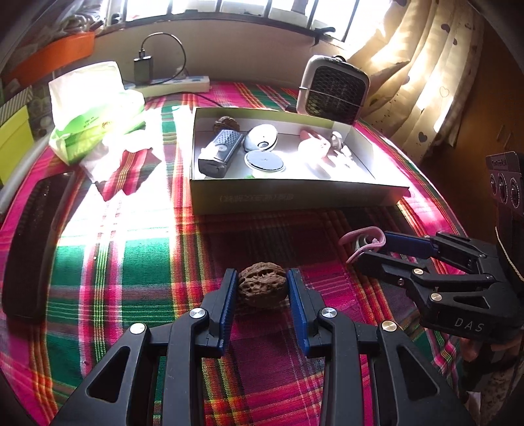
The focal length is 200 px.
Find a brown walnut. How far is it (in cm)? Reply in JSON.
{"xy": [262, 283], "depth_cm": 10.5}
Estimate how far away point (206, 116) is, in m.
0.221
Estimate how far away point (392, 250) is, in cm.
15.7
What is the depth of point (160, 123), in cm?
24.0
